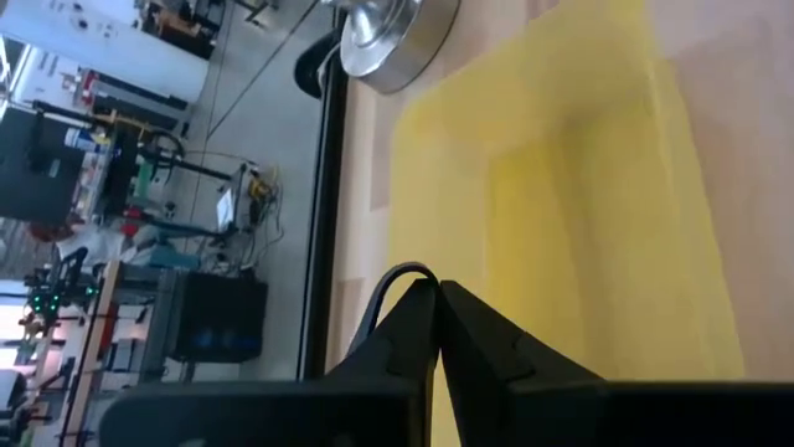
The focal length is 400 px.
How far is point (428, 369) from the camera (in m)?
0.063
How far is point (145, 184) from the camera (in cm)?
482.4
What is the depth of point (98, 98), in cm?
443.6
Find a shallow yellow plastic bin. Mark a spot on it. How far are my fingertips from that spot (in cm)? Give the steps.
Where the fingertips would meet: pixel (437, 297), depth ≈ 11.0 cm
Shallow yellow plastic bin: pixel (550, 204), depth ≈ 21.2 cm
Ahead = object depth − fingertip depth = 21.2 − 11.0 = 10.2 cm
Right of the fingertips ≈ 6.9 cm
Down from the fingertips ≈ -3.1 cm
Distance = √(ahead² + right² + down²) = √(10.2² + 6.9² + (-3.1)²) = 12.7 cm
